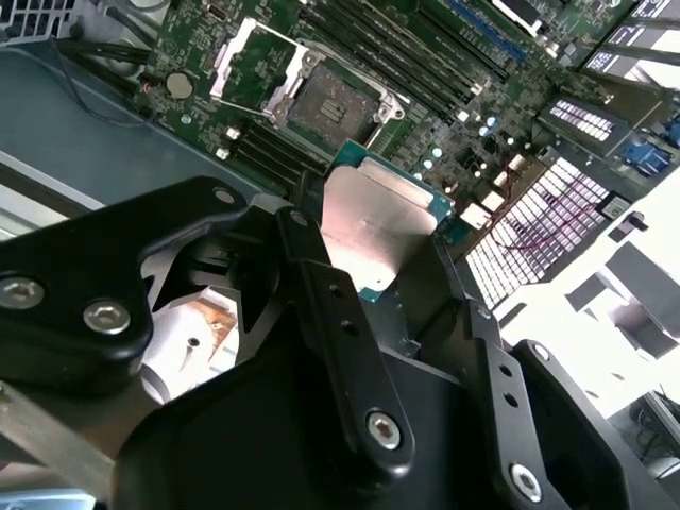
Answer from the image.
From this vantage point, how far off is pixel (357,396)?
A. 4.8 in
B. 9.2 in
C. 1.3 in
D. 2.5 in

D

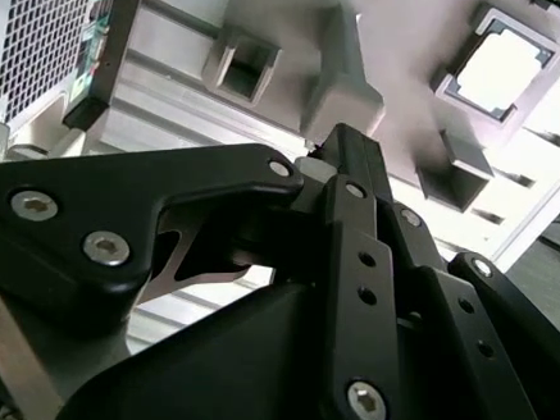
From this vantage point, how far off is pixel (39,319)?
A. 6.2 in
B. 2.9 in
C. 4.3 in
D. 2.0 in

B

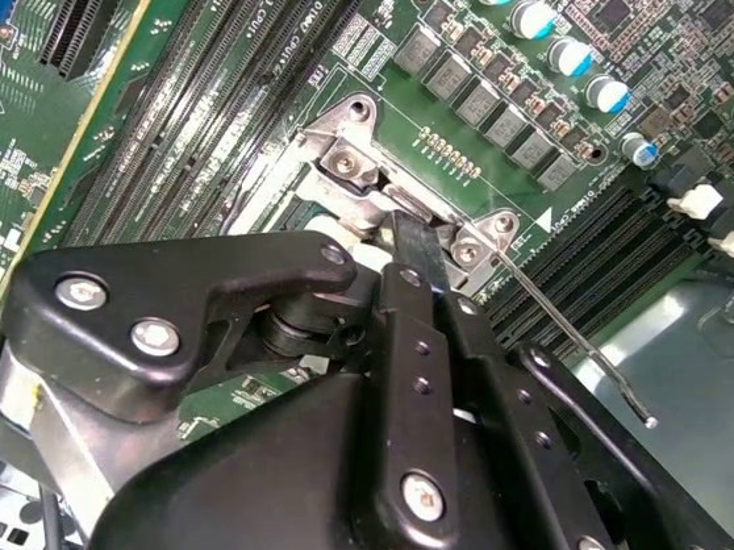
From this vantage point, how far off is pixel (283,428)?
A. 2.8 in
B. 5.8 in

A

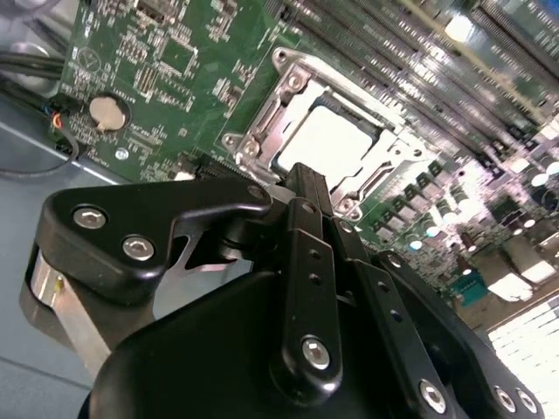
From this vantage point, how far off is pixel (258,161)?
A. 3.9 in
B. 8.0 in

B

